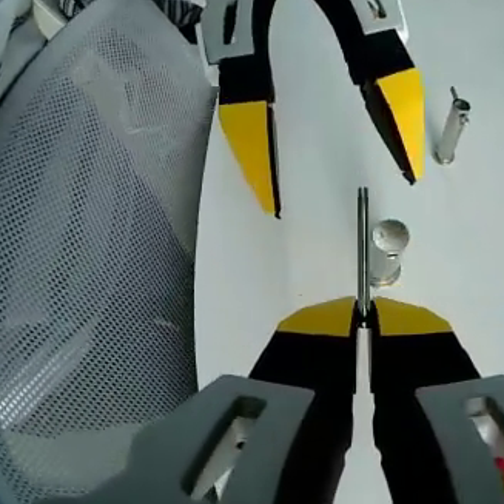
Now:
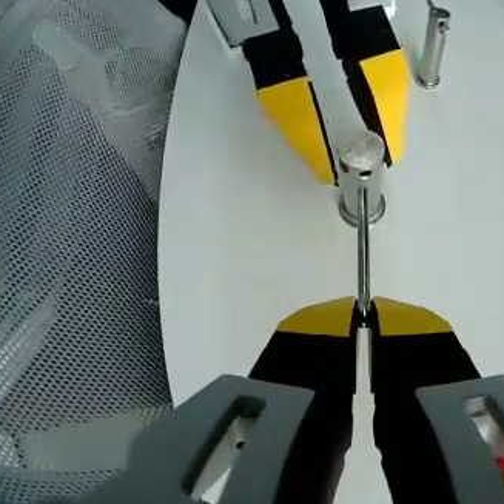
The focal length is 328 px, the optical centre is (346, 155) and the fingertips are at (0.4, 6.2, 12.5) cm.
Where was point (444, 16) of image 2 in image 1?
[465, 108]
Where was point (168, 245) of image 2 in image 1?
[206, 287]
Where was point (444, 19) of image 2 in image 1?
[465, 111]
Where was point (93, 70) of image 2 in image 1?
[127, 104]
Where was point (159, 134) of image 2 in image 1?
[190, 173]
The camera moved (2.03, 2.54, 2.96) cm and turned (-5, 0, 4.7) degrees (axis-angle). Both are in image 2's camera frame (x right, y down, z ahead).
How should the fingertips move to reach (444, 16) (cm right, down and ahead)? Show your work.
Same point in image 1: (465, 108)
Lens distortion: too large to triangulate
Depth by eye ≈ 18.1 cm
Right of the camera ≈ 6.0 cm
Down from the camera ≈ -8.5 cm
Offset = (right, down, depth) - fingertips = (6.0, -8.5, 18.1) - (0.4, 6.2, 12.5) = (5.6, -14.7, 5.6) cm
Would the fingertips close on that exact spot? no
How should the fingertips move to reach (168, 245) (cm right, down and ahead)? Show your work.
Same point in image 1: (206, 287)
Lens distortion: too large to triangulate
Depth by eye ≈ 17.8 cm
Right of the camera ≈ -11.2 cm
Down from the camera ≈ 5.7 cm
Offset = (right, down, depth) - fingertips = (-11.2, 5.7, 17.8) - (0.4, 6.2, 12.5) = (-11.6, -0.5, 5.3) cm
Would the fingertips close on that exact spot? no
